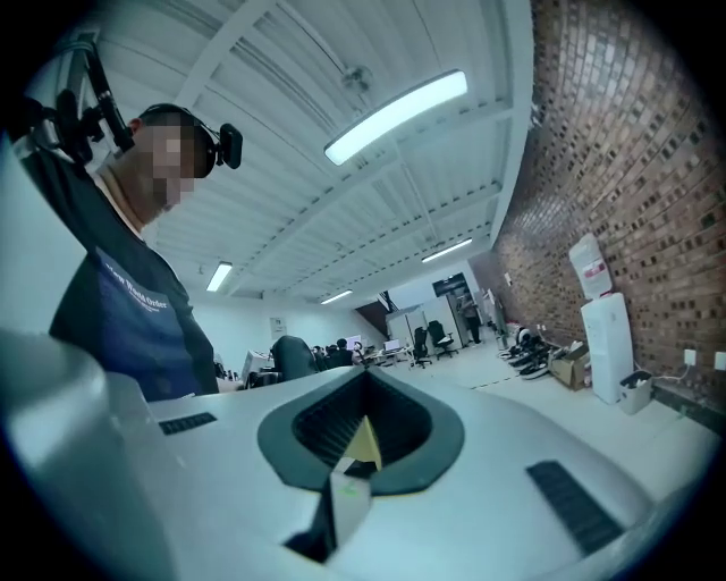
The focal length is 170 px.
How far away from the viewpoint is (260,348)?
3.586 metres

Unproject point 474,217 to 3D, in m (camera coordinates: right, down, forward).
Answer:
(2.332, -1.415, 3.139)

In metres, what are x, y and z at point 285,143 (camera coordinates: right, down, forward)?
(-0.739, -1.300, 1.232)

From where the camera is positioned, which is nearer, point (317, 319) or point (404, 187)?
point (404, 187)

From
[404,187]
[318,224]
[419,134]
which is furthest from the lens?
[318,224]

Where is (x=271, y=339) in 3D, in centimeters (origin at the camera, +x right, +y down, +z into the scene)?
(-236.4, 142.1, 389.4)

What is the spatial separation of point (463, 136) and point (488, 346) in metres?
4.603

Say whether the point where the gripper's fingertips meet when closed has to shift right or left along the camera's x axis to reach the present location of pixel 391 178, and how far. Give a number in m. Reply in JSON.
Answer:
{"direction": "right", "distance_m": 0.345}

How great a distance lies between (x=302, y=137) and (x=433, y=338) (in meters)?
5.331

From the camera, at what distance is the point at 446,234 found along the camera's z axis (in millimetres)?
3624

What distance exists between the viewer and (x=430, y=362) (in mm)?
4241

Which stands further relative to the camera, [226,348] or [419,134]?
[226,348]

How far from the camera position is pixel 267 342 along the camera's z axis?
12.410 feet

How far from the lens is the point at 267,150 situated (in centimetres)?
123.1

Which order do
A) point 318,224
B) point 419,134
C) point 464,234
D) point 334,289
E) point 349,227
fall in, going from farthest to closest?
point 334,289 → point 464,234 → point 349,227 → point 318,224 → point 419,134

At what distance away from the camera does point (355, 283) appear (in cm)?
500.6

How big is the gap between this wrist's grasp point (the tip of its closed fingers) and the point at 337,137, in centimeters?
144.2

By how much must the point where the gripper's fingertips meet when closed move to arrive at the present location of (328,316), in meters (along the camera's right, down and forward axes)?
(-1.257, 1.057, 5.633)

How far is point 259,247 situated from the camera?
8.399 ft

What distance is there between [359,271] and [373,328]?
215.7 centimetres

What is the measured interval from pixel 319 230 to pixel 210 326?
3.140 m

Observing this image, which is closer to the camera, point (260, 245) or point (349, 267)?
point (260, 245)

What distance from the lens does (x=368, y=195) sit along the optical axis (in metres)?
2.158

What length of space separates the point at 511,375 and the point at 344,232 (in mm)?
3488

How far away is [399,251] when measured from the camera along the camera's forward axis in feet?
13.030

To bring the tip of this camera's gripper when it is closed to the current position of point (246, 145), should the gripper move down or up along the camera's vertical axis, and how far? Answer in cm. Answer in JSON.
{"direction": "up", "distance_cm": 130.9}

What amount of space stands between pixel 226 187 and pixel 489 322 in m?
7.686
